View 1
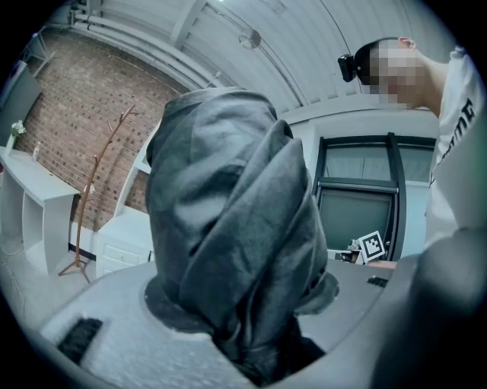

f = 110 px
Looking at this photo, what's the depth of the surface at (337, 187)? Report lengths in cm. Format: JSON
{"result_cm": 106.6}
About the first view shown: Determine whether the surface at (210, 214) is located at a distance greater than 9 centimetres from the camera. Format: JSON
{"result": false}
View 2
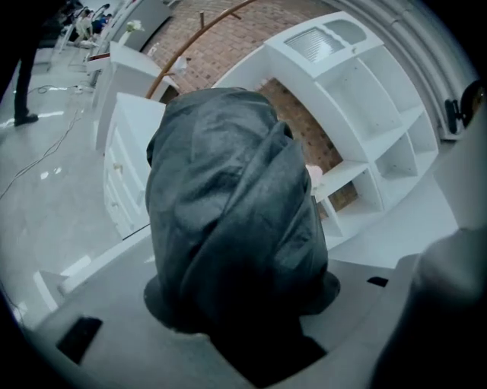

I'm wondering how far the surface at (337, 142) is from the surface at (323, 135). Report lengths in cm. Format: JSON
{"result_cm": 14.0}
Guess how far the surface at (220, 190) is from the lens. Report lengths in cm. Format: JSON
{"result_cm": 6.2}
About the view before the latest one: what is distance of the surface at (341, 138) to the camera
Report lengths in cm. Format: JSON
{"result_cm": 121.2}
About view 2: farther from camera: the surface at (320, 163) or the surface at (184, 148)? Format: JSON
{"result": "surface at (320, 163)"}
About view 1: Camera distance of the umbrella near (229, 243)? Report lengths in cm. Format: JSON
{"result_cm": 5.4}
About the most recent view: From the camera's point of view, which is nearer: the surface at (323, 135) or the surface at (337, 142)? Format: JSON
{"result": "surface at (337, 142)"}
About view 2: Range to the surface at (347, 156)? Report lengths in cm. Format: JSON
{"result_cm": 48.5}
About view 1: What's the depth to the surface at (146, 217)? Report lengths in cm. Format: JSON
{"result_cm": 105.9}
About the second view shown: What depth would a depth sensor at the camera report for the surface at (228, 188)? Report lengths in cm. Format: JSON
{"result_cm": 6.3}
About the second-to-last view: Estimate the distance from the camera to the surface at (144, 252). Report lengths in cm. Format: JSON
{"result_cm": 63.6}
